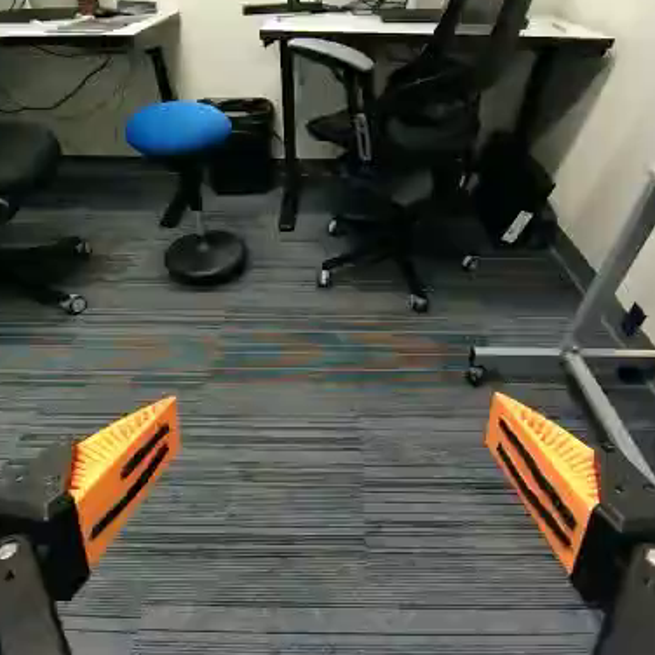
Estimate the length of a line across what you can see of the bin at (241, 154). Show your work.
True span: about 45.3 cm
Opposite edges: (240, 98), (243, 193)
Span in pixels = sqrt((243 - 240)^2 + (193 - 98)^2) = 95 px
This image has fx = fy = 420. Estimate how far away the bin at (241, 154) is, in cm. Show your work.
Distance from the camera = focal length * true span / span in pixels = 420 * 45.3 / 95 = 200.3 cm
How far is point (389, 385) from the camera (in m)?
1.260
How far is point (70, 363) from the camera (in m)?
1.320
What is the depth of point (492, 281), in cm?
164.7
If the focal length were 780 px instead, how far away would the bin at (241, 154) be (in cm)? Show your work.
Distance from the camera = focal length * true span / span in pixels = 780 * 45.3 / 95 = 371.9 cm
